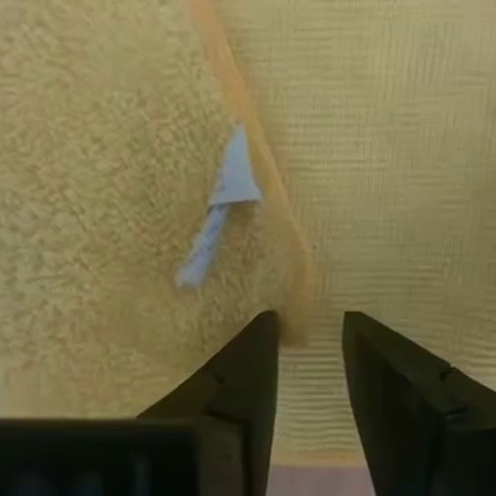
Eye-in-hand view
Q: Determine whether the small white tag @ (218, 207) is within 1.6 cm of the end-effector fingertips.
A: no
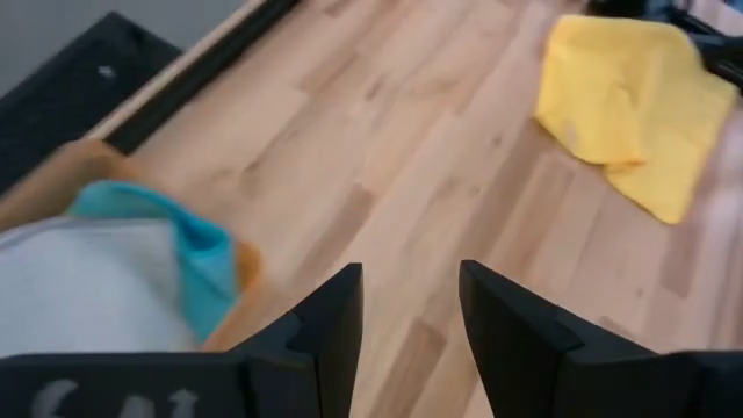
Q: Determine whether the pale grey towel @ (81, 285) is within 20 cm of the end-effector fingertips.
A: no
